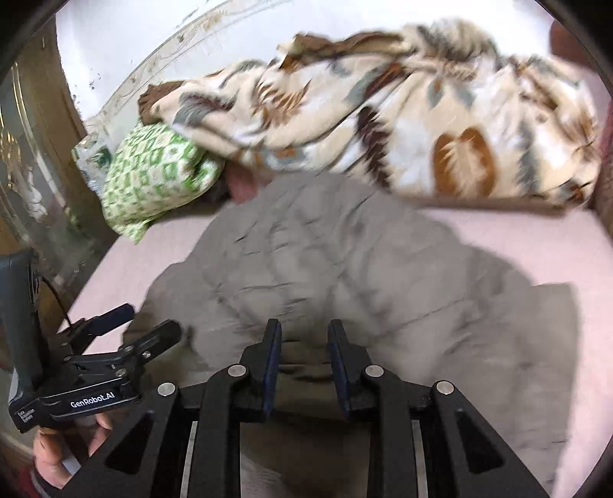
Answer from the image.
The difference in camera distance, the spot at <176, 256> minus the spot at <404, 394>, is 37.9cm.
Depth-wise, of the spot at <457, 365> and the spot at <435, 273>, the nearer is the spot at <457, 365>.
The camera is separated from the spot at <487, 259> by 20.1cm.
The real-world distance between the spot at <487, 259> and the spot at <308, 136> is approximately 31.2cm.
The segment joining the spot at <189, 378> and the spot at <435, 273> has a length of 20.6cm.
Along the camera's viewing axis, the spot at <308, 136> is 34.0cm out.
The spot at <457, 365> and the spot at <176, 256> sit about 49.0cm from each other.
